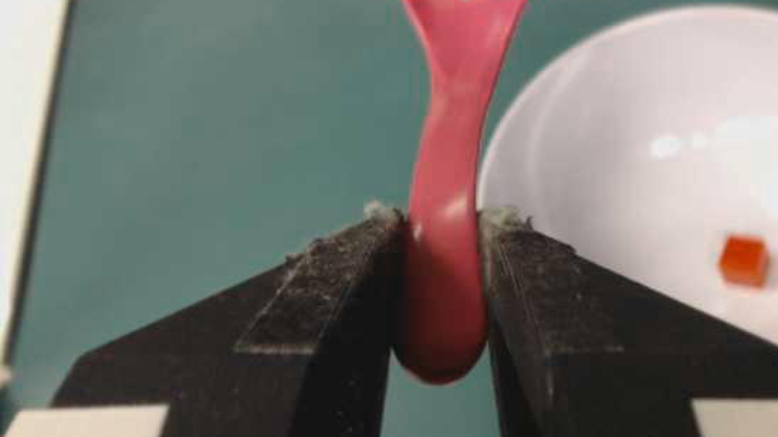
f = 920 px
[request] How far back from the lens is the tiny orange-red cube? Use centimeters. Leave out the unit.
[reply] 34.6
[request] What would you say the width of the tiny orange-red cube is? Use centimeters. Leave out the unit.
[reply] 1.8
